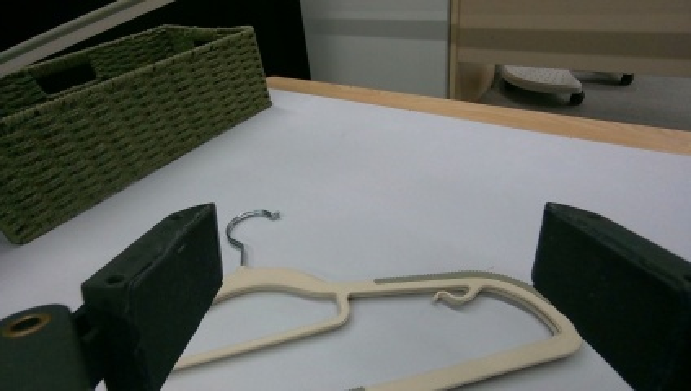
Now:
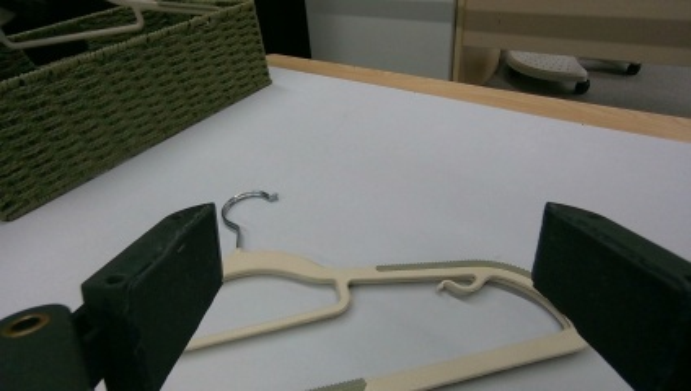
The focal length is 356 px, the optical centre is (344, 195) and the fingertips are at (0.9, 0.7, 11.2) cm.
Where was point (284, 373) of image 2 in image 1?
[286, 384]
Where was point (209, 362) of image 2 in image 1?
[215, 375]
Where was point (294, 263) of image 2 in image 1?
[295, 278]
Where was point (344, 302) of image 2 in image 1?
[344, 314]
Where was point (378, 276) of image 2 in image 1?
[377, 288]
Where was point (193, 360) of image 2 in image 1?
[197, 374]
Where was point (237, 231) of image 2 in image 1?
[241, 249]
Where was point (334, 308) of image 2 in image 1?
[335, 321]
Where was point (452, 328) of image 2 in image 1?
[447, 336]
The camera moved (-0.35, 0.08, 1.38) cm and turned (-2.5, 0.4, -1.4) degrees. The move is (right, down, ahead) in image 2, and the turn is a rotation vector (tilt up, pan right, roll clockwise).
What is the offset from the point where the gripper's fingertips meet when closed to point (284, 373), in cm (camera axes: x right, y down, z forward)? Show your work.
Same point in image 1: (286, 384)
Lens distortion: small
Corrected for the turn = (286, 384) rotated by (2.5, -0.4, 1.4) degrees = (280, 363)
Disparity in y = 363 - 373 = -10 px
Pixels from centre = 363 - 195 = 168 px
Depth = (focal length * move down - pixels from centre * move ahead) / disparity = (356 * 0.08 - 168 * 1.38) / (-10) = (28.48 - 231.84) / (-10) = -203.36 / (-10) = 20.3 cm
Right of the camera = (x - centre x) * depth / focal length = (284 - 344) * 20.3 / 356 = -3.4 cm
Down from the camera = (y - centre y) * depth / focal length = (373 - 195) * 20.3 / 356 = 10.2 cm
From the fingertips = (right, down, depth) - fingertips = (-3.4, 10.2, 20.3) - (0.9, 0.7, 11.2) = (-4.3, 9.5, 9.1) cm
Between the fingers? no
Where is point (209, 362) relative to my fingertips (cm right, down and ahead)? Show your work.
Same point in image 1: (215, 375)
Lens distortion: small
Corrected for the turn = (215, 375) rotated by (2.5, -0.4, 1.4) degrees = (211, 353)
Disparity in y = 353 - 362 = -9 px, too small to triangulate
Depth by eye ≈ 21.7 cm
Right of the camera = (x - centre x) * depth / focal length = (209 - 344) * 21.7 / 356 = -8.2 cm
Down from the camera = (y - centre y) * depth / focal length = (362 - 195) * 21.7 / 356 = 10.2 cm
From the fingertips = (right, down, depth) - fingertips = (-8.2, 10.2, 21.7) - (0.9, 0.7, 11.2) = (-9.1, 9.5, 10.5) cm
Between the fingers? no
